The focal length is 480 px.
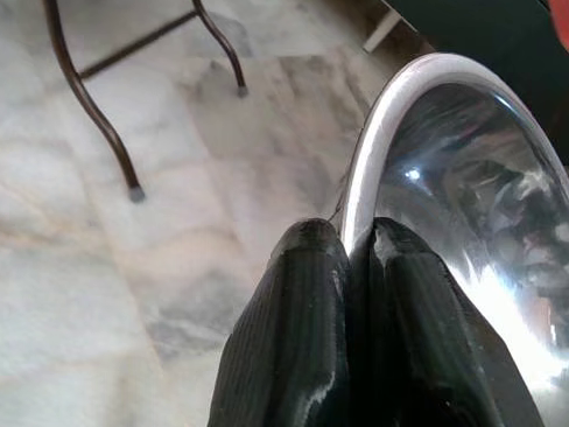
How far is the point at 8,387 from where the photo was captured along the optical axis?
68.9 cm

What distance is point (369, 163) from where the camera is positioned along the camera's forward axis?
101 millimetres

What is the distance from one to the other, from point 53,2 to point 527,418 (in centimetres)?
89.5

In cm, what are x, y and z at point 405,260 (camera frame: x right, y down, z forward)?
(1.9, 0.7, 7.3)

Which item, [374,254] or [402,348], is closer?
[402,348]

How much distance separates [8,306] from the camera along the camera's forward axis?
74.1cm

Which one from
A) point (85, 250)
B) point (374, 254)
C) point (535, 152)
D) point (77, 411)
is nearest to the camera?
point (374, 254)

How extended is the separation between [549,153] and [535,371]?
9.1 centimetres

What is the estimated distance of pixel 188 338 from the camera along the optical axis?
0.855m

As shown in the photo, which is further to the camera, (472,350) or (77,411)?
(77,411)

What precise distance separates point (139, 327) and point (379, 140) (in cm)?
79.4

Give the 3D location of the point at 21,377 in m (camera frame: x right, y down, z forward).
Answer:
(-0.374, 0.234, 0.702)

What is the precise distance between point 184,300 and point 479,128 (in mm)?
784

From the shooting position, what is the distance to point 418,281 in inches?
2.71

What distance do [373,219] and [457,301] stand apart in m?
0.032

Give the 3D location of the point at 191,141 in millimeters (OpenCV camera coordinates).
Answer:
(-211, -165, 1102)

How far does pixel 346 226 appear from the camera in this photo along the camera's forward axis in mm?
92

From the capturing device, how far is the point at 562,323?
0.647ft

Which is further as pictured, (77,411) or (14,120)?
(14,120)

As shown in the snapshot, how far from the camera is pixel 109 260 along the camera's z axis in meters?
0.854

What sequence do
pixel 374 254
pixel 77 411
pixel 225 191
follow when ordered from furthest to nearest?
pixel 225 191 > pixel 77 411 > pixel 374 254

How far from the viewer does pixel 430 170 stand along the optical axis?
177 mm
